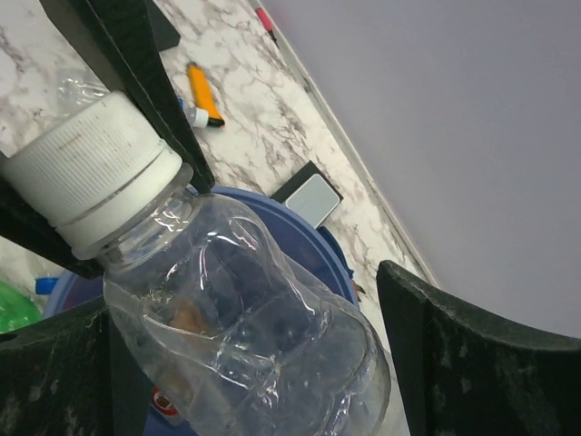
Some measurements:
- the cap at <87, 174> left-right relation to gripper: left
